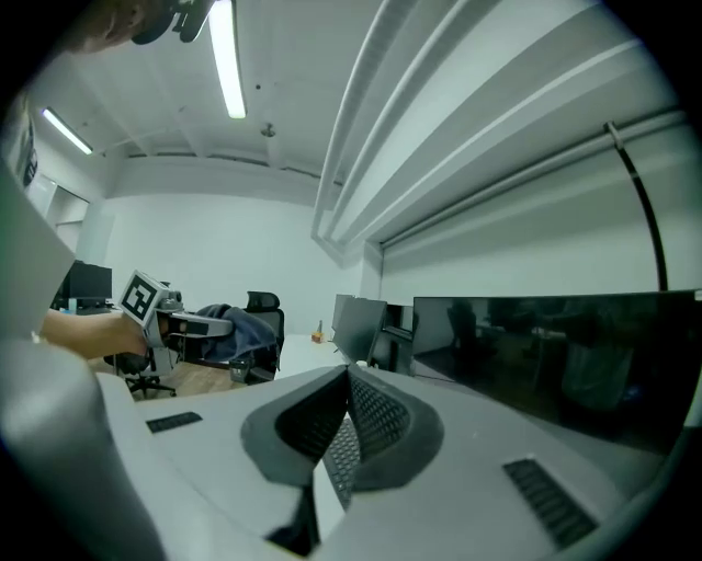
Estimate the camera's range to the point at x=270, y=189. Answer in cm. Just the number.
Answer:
216
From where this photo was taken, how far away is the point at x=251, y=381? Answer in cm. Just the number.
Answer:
97
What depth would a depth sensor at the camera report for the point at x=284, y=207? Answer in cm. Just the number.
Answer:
220
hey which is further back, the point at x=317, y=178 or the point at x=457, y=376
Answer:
point at x=317, y=178
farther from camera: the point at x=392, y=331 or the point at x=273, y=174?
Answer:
point at x=273, y=174
